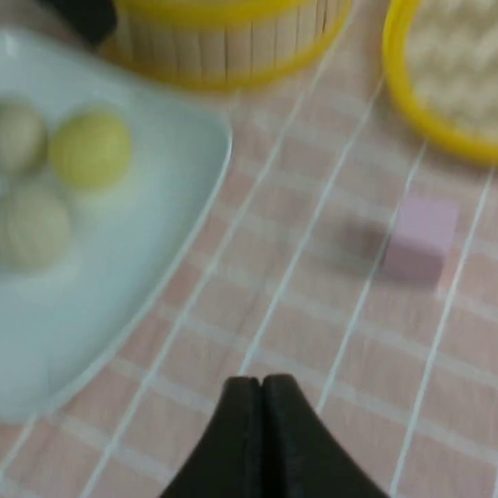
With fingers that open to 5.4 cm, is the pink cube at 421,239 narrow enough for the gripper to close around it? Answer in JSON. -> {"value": true}
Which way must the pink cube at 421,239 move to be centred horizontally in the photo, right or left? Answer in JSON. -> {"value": "left"}
